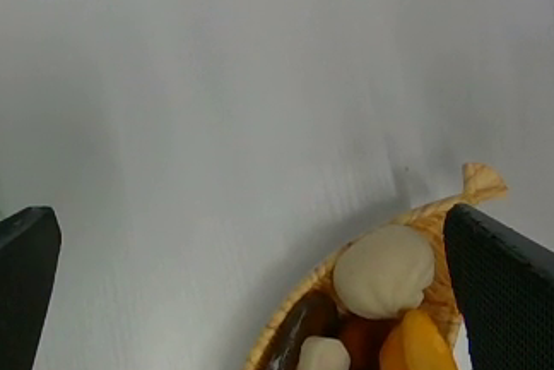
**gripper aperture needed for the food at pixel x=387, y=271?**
~5.4 cm.

